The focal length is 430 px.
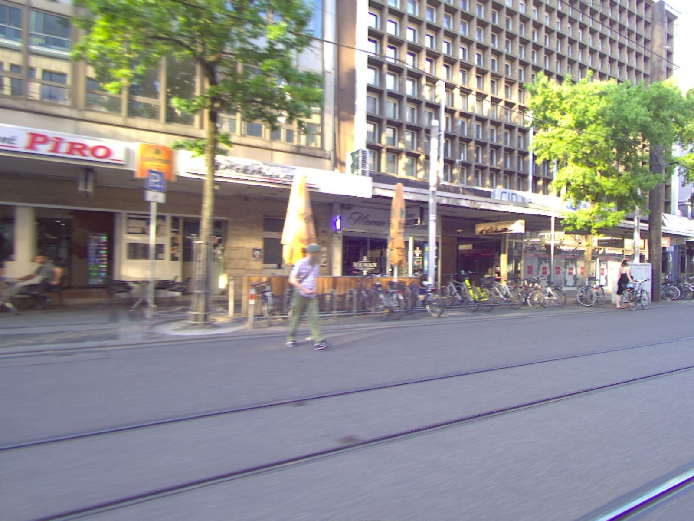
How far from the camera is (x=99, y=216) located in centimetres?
1713

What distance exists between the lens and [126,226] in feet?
40.7

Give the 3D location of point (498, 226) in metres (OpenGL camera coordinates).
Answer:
(6.37, 1.37, -17.56)

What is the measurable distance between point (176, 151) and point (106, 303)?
178 inches

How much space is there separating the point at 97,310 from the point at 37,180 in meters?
3.79

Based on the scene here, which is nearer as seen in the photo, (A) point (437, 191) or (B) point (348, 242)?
(A) point (437, 191)

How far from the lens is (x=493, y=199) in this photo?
15563mm

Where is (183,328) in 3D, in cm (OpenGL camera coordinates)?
(-331, -134, -892)

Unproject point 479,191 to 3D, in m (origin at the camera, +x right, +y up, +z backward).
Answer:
(5.85, 2.93, -18.52)

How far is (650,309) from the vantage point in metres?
13.4

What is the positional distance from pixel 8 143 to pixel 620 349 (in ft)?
41.0

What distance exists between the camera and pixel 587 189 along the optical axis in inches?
647

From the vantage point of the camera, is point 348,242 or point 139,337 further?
point 348,242

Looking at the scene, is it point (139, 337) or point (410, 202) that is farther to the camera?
point (410, 202)

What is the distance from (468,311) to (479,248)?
45.1ft

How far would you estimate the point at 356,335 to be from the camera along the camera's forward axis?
8304mm

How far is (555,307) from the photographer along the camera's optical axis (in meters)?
13.8

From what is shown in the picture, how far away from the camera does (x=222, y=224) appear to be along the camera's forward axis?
14039mm

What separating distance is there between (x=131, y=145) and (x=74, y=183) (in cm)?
300

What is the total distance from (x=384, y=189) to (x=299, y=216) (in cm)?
390

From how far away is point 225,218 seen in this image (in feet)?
44.7

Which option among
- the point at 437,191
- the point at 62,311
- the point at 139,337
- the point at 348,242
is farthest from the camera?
the point at 348,242

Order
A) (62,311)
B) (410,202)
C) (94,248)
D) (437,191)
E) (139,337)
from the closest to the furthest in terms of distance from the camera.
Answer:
(139,337) → (62,311) → (437,191) → (410,202) → (94,248)
